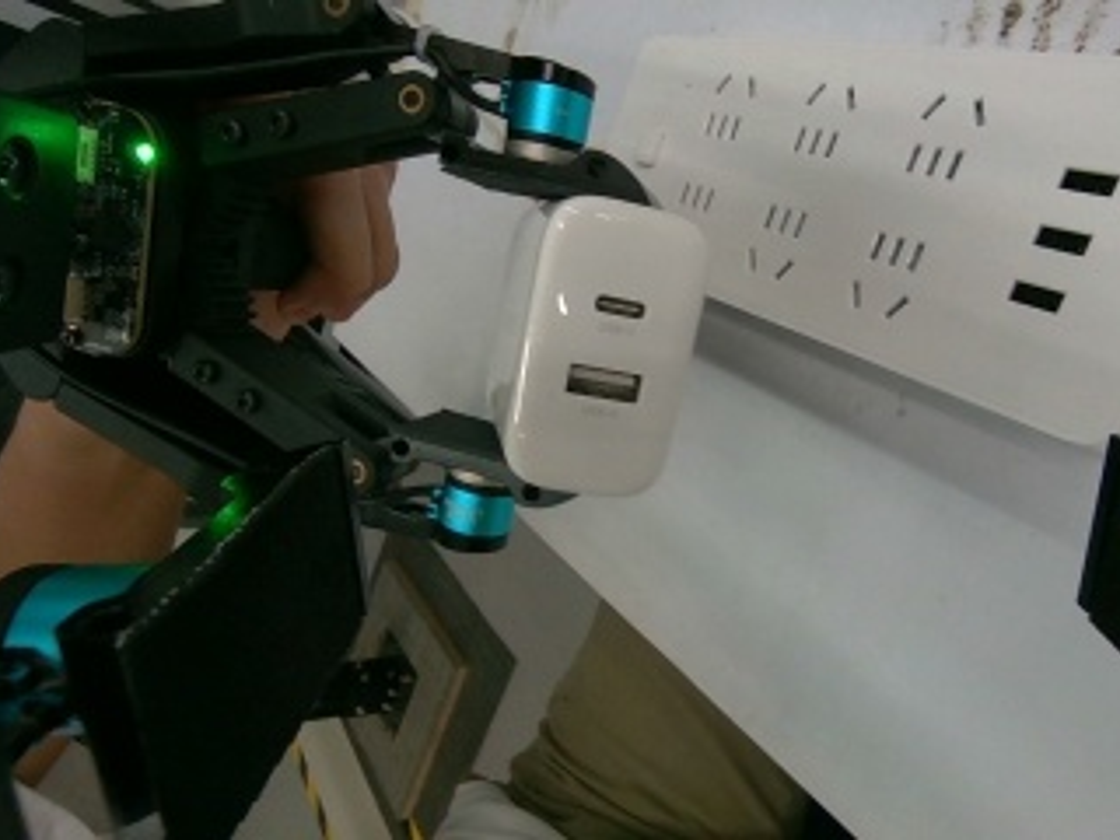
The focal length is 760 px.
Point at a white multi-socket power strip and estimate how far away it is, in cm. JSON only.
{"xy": [981, 194], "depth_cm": 19.3}
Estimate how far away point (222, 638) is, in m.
0.067
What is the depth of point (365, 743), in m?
1.984
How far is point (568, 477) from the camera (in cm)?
12.3
